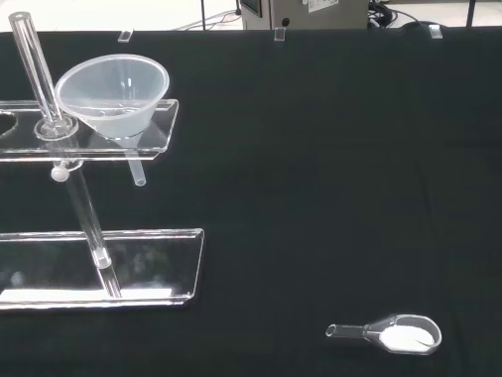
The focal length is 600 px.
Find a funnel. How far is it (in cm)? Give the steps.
Position in the image: (112, 94)
Opposite edges: (91, 127), (128, 55)
Size in the image = √((128 − 91)² + (127 − 55)²) = 81 px
Actual size ≈ 7.2 cm
Depth = focal length × actual size / size in the image = 600 × 7.2 / 81 = 53.3 cm
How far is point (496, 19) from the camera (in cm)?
230.5
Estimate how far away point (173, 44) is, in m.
1.004
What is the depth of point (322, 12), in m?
1.778
